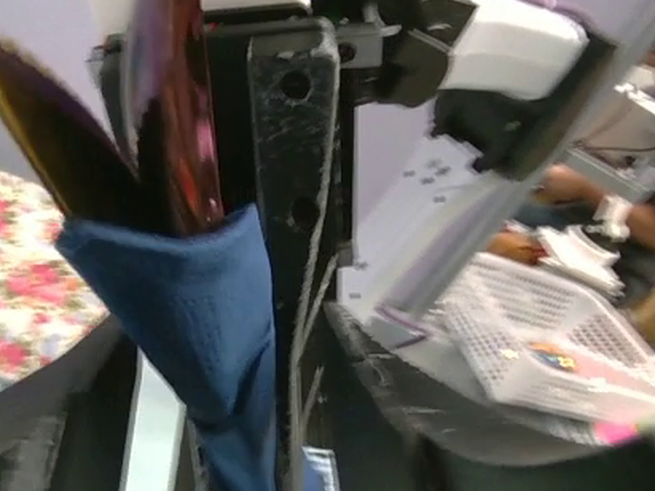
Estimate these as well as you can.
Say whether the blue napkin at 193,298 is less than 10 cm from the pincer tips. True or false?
True.
